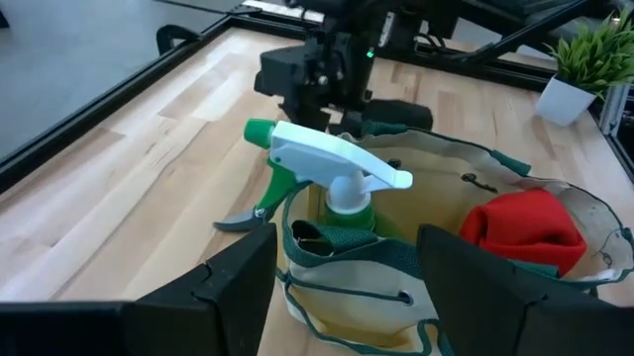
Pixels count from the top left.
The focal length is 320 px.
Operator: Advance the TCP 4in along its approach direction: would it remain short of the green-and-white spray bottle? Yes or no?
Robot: No
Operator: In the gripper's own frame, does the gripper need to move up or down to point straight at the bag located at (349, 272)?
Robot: Down
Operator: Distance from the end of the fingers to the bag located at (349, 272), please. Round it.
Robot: Approximately 3in
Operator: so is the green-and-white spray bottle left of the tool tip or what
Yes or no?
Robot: Yes
